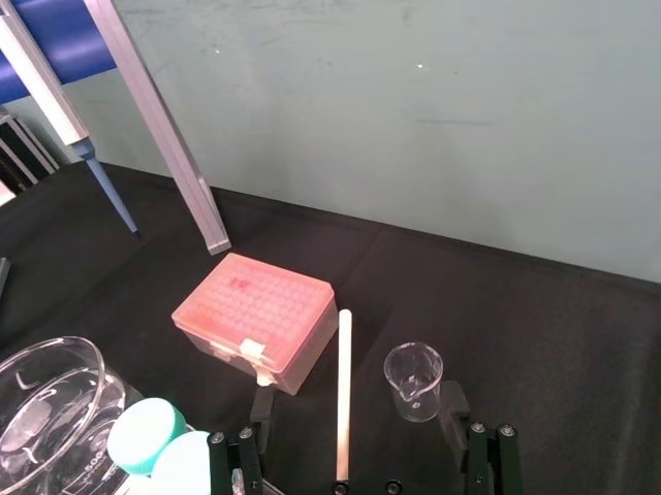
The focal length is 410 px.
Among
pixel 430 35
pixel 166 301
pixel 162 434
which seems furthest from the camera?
pixel 430 35

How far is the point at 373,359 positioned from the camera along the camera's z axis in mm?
343

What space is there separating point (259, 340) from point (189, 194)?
20.5 centimetres

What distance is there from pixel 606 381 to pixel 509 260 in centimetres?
13.2

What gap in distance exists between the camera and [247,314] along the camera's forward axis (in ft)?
1.09

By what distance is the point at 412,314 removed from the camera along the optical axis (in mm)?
368

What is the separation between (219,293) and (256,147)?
0.62 metres

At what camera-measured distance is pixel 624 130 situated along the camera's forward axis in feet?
1.73

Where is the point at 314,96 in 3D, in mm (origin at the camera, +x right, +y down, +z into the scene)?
(-36, -285, 733)

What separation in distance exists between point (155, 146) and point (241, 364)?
975mm

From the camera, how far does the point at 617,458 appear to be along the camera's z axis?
259 millimetres

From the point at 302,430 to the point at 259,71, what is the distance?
2.162 ft

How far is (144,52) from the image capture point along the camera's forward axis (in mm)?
865

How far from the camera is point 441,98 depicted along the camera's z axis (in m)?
0.62

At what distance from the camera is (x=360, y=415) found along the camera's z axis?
31.1cm

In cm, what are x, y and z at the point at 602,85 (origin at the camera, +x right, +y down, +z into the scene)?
(33.5, -21.2, 50.4)

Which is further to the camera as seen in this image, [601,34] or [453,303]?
[601,34]

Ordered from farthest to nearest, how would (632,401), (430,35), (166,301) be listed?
(430,35), (166,301), (632,401)

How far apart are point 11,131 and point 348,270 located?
1.46 metres

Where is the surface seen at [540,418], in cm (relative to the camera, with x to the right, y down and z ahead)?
(14.6, 11.6, 28.5)

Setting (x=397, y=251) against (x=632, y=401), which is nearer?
(x=632, y=401)

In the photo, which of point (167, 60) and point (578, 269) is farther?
point (167, 60)

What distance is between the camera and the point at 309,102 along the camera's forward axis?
0.75 m
